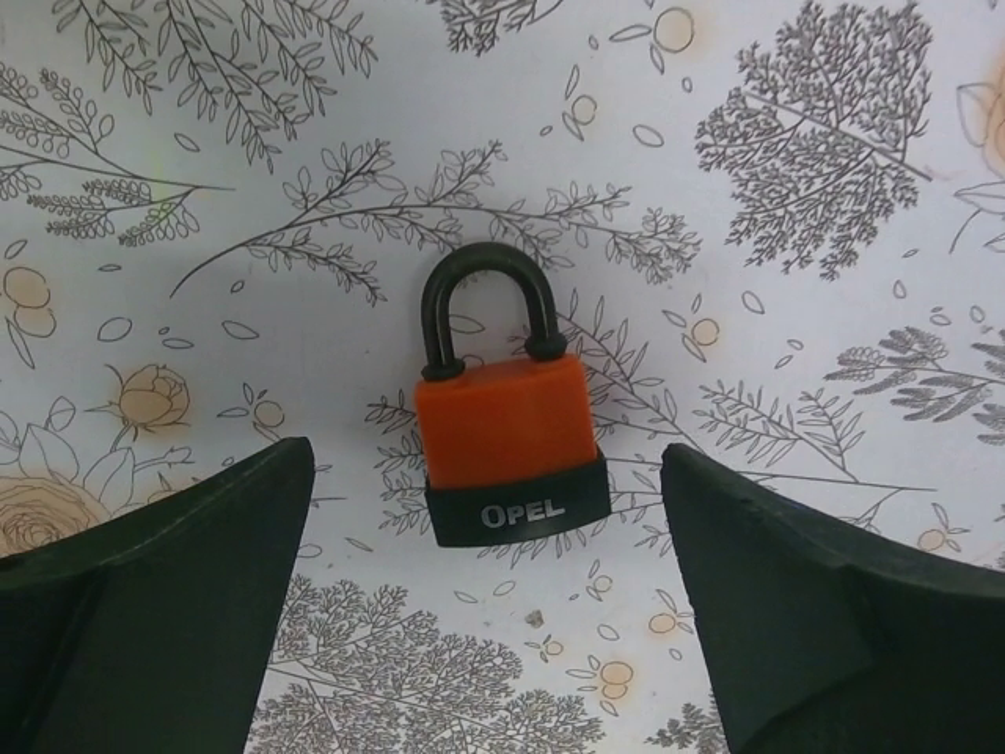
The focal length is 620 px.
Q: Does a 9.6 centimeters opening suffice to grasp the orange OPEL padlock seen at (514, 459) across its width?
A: yes
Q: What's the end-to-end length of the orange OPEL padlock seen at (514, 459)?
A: ~7.3 centimeters
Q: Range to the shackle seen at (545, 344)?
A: ~15.0 centimeters
